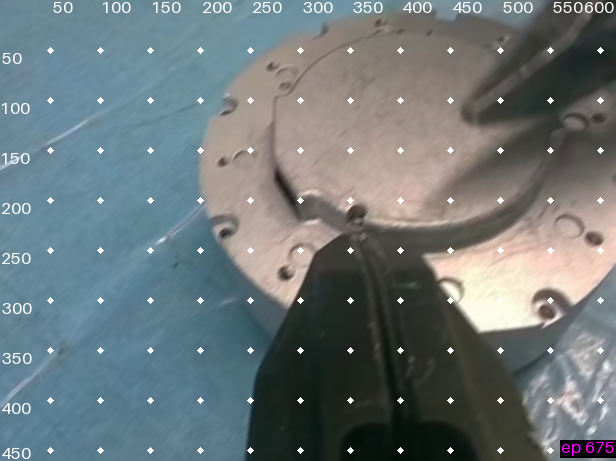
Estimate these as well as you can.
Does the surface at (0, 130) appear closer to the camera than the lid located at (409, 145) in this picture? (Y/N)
N.

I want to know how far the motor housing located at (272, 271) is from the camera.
0.103 meters.

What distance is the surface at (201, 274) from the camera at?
0.146 meters.

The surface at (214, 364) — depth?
0.131 meters.

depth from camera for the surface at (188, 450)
0.120 meters.

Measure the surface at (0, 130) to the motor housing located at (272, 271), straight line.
0.135 meters.

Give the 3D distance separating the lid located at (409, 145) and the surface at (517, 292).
0.035 meters.

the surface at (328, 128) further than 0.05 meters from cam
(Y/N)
Y.

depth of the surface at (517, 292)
0.100 meters.

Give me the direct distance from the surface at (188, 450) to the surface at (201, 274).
0.044 meters.

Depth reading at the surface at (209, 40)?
0.207 meters.

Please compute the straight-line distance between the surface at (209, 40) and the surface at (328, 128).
0.114 meters.

